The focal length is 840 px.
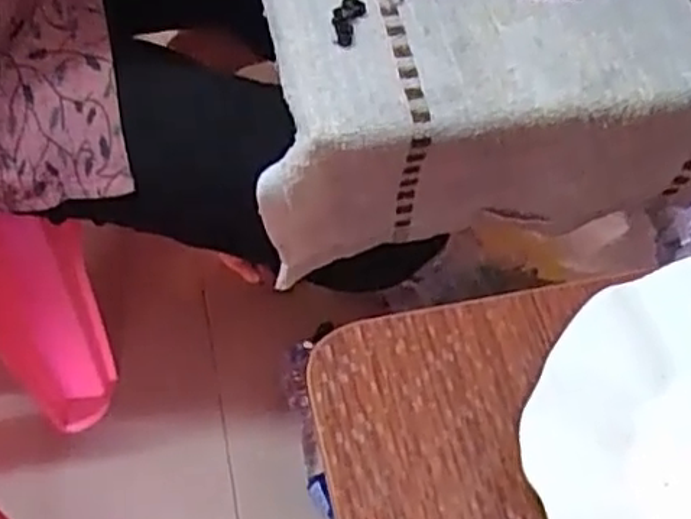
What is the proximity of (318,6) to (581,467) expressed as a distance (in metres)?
0.326

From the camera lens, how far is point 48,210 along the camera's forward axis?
0.597 metres

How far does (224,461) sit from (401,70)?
51.1cm

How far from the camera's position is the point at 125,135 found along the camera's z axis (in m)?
0.580

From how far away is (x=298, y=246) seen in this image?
523 mm

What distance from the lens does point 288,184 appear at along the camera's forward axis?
1.552 ft

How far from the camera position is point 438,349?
1.186 feet

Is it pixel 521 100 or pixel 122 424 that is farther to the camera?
pixel 122 424

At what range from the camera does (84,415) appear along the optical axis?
0.862m

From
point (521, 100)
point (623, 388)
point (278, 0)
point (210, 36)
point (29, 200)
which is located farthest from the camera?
point (210, 36)

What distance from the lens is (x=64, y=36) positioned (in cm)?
58.5

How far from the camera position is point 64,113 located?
573 millimetres

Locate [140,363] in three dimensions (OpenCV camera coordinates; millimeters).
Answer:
(-219, 111, 901)

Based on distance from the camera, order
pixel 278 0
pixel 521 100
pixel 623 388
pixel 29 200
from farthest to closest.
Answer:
pixel 29 200
pixel 278 0
pixel 521 100
pixel 623 388

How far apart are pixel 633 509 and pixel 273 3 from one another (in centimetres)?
36.7

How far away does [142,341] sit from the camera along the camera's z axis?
0.900 meters

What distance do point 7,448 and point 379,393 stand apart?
2.117ft

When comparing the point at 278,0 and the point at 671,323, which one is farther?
the point at 278,0

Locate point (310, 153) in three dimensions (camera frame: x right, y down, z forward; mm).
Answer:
(-20, -59, 469)

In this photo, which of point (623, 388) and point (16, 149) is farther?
point (16, 149)

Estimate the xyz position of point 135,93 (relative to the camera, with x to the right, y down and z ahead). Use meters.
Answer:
(-0.143, -0.113, 0.576)

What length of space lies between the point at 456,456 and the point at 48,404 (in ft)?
1.948

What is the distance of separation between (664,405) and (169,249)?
0.638m
